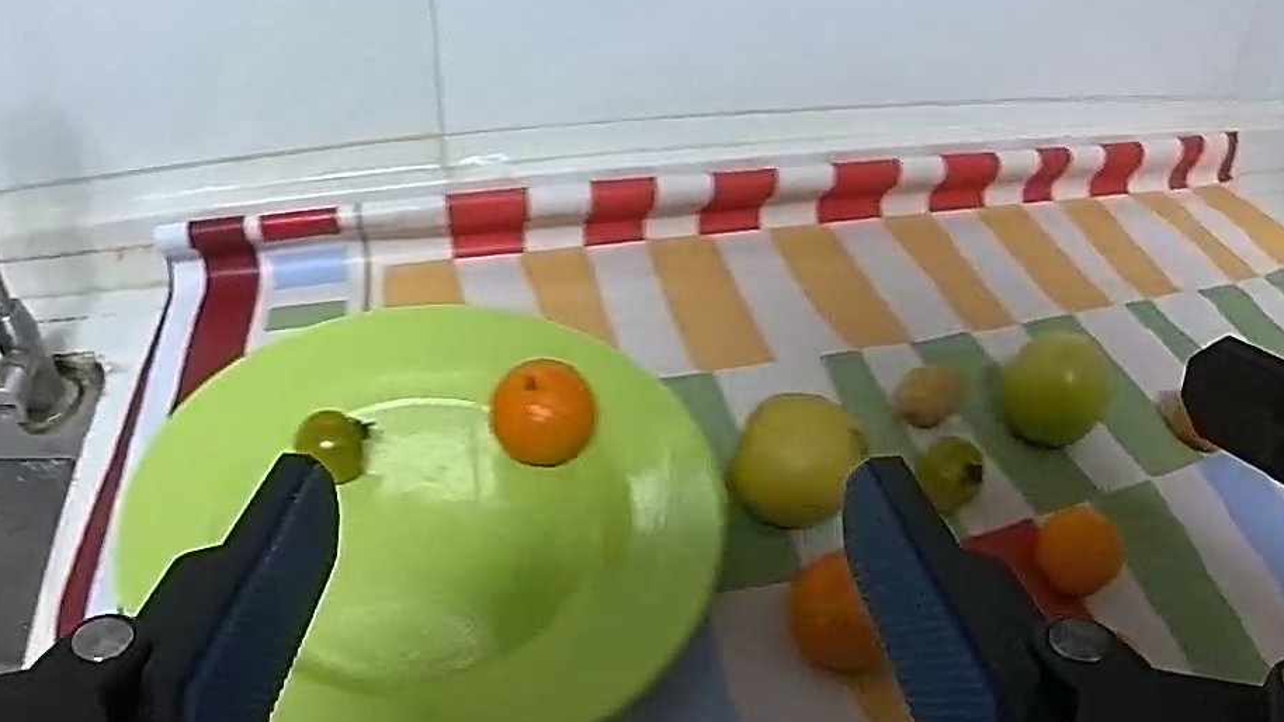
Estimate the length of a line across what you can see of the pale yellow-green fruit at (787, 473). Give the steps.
True span: about 4.9 cm
Endpoints: (765, 521), (824, 397)
Span in pixels = sqrt((824 - 765)^2 + (521 - 397)^2) = 137 px
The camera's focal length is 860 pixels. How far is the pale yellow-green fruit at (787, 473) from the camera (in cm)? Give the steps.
Depth = focal length * true span / span in pixels = 860 * 4.9 / 137 = 30.8 cm
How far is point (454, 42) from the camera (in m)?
0.419
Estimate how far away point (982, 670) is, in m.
0.072
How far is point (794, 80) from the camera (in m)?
0.467
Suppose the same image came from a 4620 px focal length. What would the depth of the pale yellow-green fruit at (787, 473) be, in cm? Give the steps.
Depth = focal length * true span / span in pixels = 4620 * 4.9 / 137 = 165.2 cm
